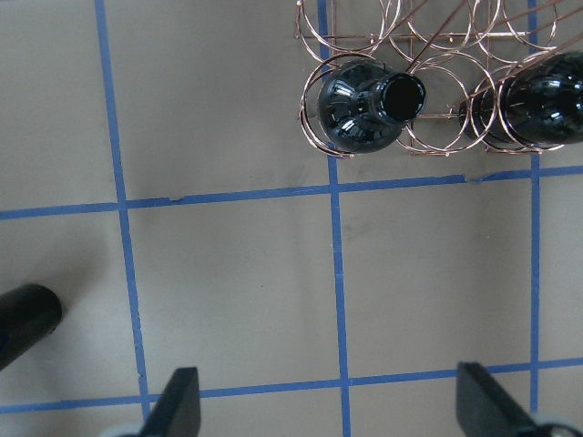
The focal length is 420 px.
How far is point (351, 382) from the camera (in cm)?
51.6
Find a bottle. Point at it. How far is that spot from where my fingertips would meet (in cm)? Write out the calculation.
Where the fingertips would meet: at (325, 374), depth ≈ 16.0 cm
Bottle: at (352, 100), depth ≈ 30.6 cm
Forward = object depth - fingertip depth = 30.6 - 16.0 = 14.6 cm
Right of the fingertips ≈ 3.0 cm
Down from the fingertips ≈ -14.4 cm
Straight-line distance = sqrt(forward^2 + right^2 + down^2) = sqrt(14.6^2 + 3.0^2 + (-14.4)^2) = 20.7 cm
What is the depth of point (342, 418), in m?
0.521
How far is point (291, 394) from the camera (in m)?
0.515
